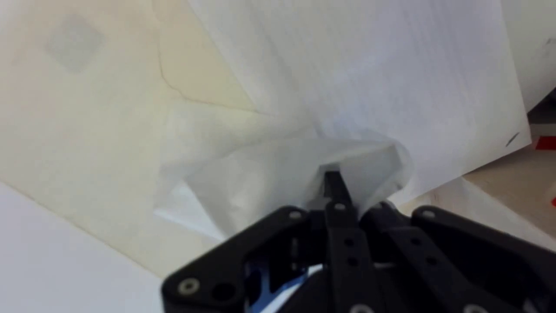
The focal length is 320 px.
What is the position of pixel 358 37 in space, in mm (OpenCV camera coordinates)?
(43, -67, 177)

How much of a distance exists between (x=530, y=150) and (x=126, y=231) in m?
0.277

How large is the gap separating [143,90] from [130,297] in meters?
0.154

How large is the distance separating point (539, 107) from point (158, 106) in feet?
0.813

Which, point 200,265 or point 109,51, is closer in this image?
point 200,265

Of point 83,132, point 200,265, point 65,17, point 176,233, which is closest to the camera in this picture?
point 200,265

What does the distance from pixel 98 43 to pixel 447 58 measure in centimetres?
19.3

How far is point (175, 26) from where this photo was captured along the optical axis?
0.543 ft

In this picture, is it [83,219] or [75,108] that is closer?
[75,108]

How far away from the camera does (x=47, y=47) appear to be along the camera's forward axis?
16.2 cm

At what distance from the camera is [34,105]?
0.172m

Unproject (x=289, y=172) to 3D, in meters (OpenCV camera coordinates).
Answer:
(0.004, 0.008, 0.170)

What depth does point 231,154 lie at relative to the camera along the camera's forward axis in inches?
7.47

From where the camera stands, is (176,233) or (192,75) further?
(176,233)

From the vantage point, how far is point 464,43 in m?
0.185

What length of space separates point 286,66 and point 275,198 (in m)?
0.074

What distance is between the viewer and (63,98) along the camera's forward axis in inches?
6.79

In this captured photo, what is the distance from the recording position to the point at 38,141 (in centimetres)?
18.0

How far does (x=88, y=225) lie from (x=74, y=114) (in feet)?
0.243

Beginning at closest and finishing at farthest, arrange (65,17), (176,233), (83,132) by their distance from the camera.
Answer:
1. (65,17)
2. (83,132)
3. (176,233)

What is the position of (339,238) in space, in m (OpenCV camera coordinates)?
(0.018, 0.025, 0.099)

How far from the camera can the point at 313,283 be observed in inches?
3.53

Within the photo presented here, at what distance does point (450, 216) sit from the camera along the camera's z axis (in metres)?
0.119
